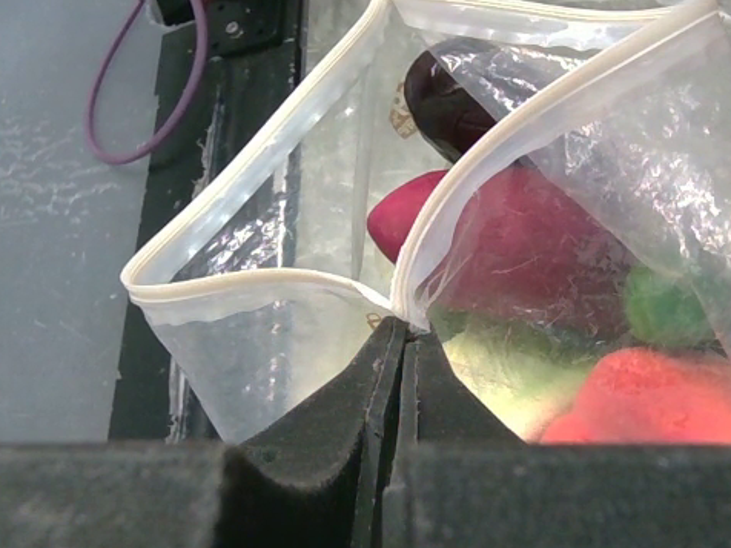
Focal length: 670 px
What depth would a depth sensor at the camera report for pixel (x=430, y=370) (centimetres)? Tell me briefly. That's 11.0 centimetres.
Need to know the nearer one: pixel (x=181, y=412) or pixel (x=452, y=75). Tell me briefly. Pixel (x=452, y=75) sits closer.
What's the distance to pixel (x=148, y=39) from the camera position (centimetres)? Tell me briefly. 57.8 centimetres from the camera.
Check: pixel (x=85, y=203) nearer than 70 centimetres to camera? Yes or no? yes
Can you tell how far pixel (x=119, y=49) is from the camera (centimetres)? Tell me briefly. 58.8 centimetres or so.
